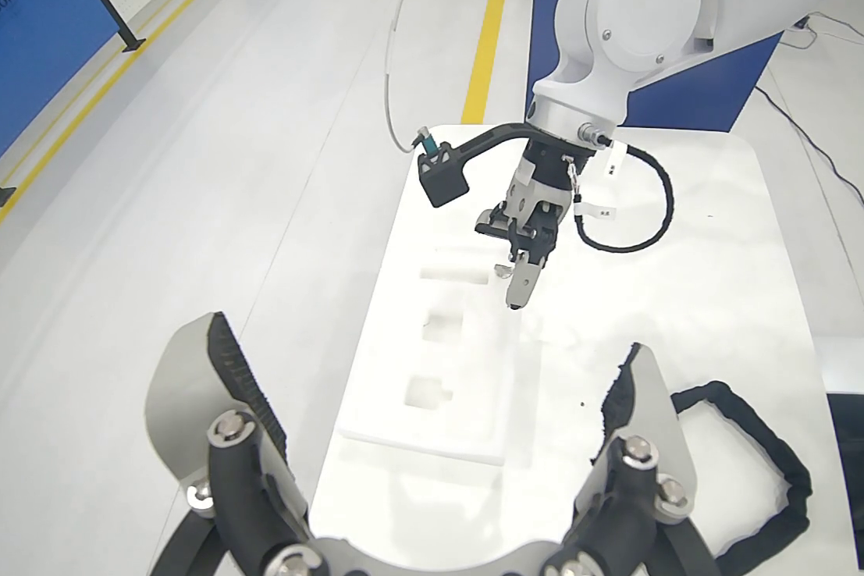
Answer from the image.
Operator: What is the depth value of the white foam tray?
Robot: ~46.0 centimetres
